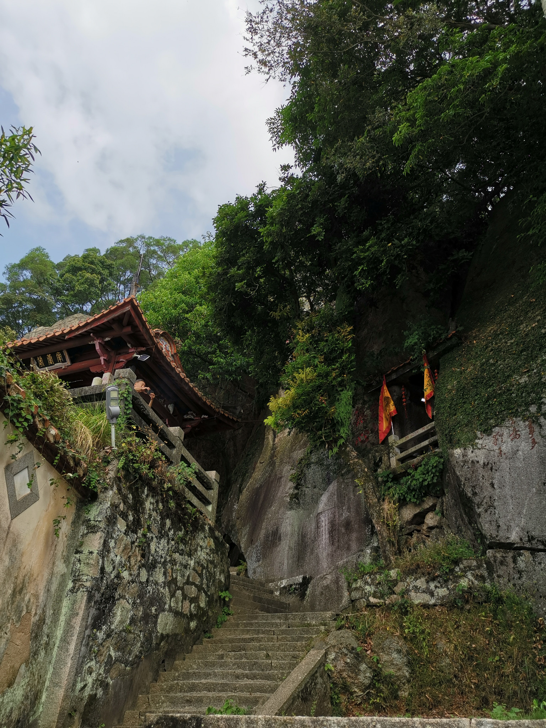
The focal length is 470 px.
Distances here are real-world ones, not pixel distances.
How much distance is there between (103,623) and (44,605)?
0.80m

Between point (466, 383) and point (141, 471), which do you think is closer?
point (141, 471)

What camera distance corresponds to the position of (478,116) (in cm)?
816

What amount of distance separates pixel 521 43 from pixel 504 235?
15.9 feet

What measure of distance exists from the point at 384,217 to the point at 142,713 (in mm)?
10740

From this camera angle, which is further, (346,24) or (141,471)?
(346,24)

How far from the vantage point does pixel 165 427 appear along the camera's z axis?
25.9ft

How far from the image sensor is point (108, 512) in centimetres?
588

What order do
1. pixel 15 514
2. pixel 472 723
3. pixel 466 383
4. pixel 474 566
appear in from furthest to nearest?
1. pixel 466 383
2. pixel 474 566
3. pixel 15 514
4. pixel 472 723

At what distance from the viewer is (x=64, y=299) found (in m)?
24.1

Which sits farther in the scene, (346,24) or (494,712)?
(346,24)

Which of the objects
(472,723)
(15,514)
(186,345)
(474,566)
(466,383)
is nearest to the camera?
(472,723)

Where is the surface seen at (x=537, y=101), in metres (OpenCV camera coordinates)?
(4.41, -4.39, 7.82)

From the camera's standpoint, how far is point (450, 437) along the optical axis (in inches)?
343

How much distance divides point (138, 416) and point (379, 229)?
7.06 metres

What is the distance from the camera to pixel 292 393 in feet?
33.8

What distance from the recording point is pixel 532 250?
9.92m

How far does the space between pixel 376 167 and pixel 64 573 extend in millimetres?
9240

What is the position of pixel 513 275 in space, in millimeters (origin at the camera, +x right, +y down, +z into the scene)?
(5145, -1890, 10023)

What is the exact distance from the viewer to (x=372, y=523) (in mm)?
10367

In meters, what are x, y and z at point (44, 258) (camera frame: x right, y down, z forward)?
(-12.61, -5.80, 25.88)

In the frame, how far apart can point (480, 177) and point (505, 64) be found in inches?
219

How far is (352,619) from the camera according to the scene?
24.0 ft
